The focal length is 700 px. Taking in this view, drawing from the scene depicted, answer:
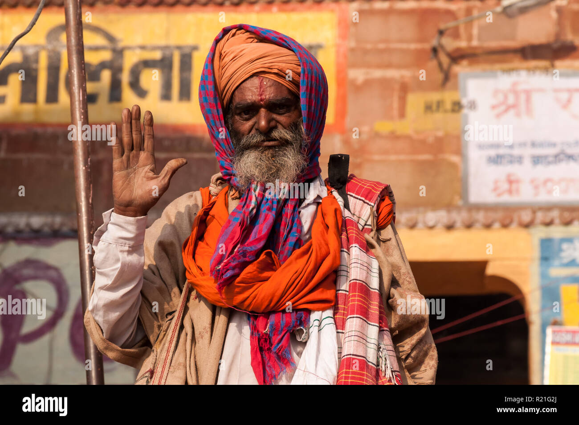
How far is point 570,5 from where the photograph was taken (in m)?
6.79

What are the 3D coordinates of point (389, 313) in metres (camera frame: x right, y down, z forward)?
(0.37, 0.38, 2.59)

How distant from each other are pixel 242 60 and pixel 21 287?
5.03m

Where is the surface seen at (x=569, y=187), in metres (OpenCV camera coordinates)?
(2.67, -0.24, 6.62)

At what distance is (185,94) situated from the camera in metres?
6.86

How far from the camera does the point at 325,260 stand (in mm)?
2389

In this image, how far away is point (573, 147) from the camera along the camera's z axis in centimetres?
665

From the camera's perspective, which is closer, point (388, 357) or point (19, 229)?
point (388, 357)

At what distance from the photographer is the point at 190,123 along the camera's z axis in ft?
22.5

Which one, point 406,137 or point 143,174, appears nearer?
point 143,174

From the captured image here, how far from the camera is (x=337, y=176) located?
9.06ft

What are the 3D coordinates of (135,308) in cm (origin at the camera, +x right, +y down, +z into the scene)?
(-54, 34, 244)

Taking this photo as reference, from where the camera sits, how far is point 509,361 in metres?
7.76

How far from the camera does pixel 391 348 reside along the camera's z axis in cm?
245

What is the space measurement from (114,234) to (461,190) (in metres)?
4.88

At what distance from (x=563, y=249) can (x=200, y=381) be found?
5.10 m

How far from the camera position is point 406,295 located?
8.45ft

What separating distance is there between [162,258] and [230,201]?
13.2 inches

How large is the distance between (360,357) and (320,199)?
0.66m

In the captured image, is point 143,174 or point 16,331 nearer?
point 143,174
